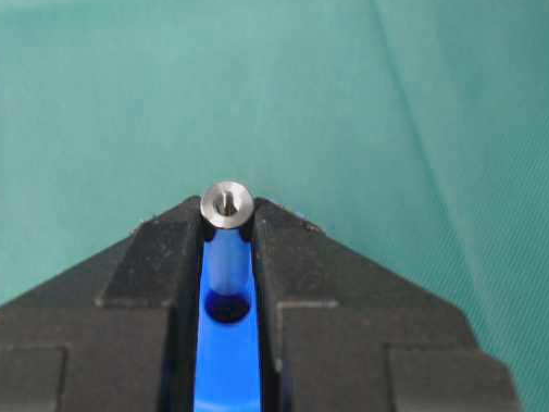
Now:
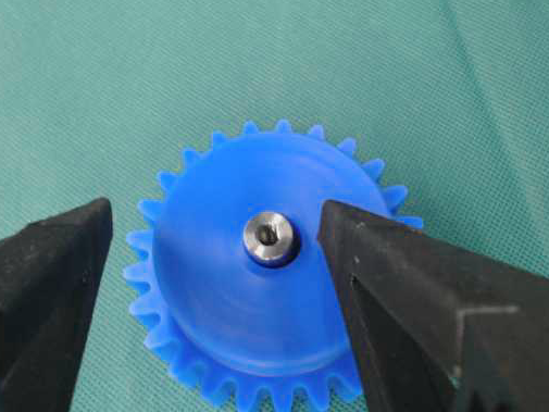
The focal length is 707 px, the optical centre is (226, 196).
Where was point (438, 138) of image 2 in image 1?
[394, 213]
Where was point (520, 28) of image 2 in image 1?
[467, 118]
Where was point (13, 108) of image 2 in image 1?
[24, 178]
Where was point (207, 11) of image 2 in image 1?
[196, 96]
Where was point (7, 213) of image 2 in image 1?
[16, 272]
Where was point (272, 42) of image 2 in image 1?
[252, 125]
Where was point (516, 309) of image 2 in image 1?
on the gripper
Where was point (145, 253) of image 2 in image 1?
moved
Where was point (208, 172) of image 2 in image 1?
hidden
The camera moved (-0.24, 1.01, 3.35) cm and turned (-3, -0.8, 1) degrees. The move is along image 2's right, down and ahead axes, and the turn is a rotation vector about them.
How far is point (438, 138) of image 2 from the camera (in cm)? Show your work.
Match in image 1: (394, 213)
Lens distortion: small
Corrected for the turn = (394, 213) rotated by (3, 0.8, -1) degrees = (404, 173)
Shift in y = 173 - 138 = 35 px
Pixels from centre = 173 - 196 = -23 px
Depth = (focal length * move down - pixels from centre * move ahead) / shift = (707 * 1.01 - (-23) * 3.35) / 35 = (714.07 - (-77.05)) / 35 = 791.12 / 35 = 22.6 cm
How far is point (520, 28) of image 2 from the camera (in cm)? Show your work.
Match in image 1: (467, 118)
Lens distortion: small
Corrected for the turn = (467, 118) rotated by (3, 0.8, -1) degrees = (478, 75)
Shift in y = 75 - 28 = 47 px
Pixels from centre = 75 - 196 = -121 px
Depth = (focal length * move down - pixels from centre * move ahead) / shift = (707 * 1.01 - (-121) * 3.35) / 47 = (714.07 - (-405.35)) / 47 = 1119.42 / 47 = 23.8 cm
